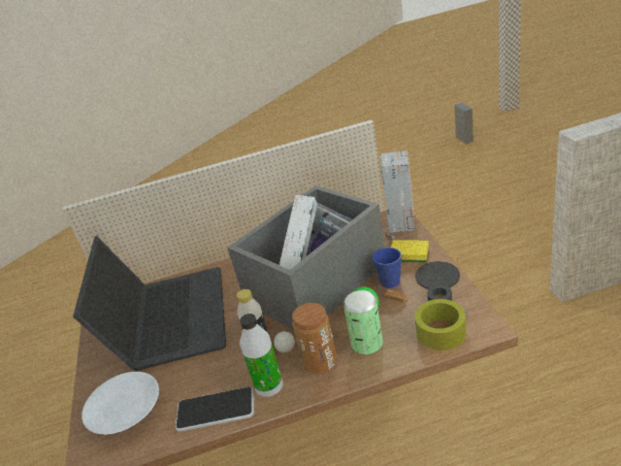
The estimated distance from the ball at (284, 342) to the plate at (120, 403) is 1.2 feet.
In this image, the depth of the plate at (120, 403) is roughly 4.0 feet.
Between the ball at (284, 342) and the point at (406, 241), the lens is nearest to the ball at (284, 342).
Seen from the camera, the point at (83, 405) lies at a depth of 4.0 feet.
